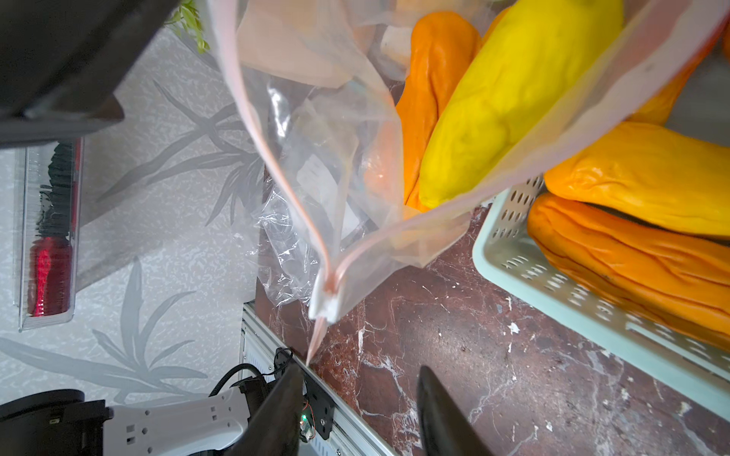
How far forward until the jaws are level with the basket seen at (564,304) (m)?
Answer: Roughly 0.065 m
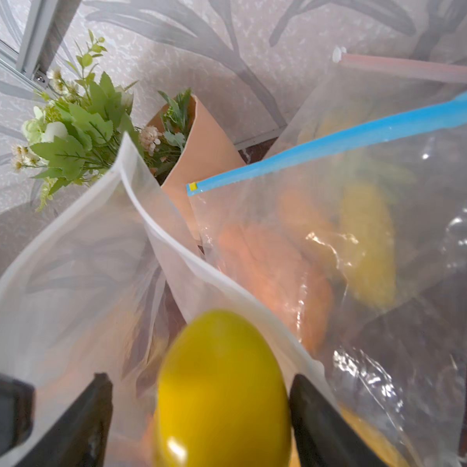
How far forward until the jaws are level with the blue zipper seen at (461,111) (m)?
Answer: Roughly 0.065 m
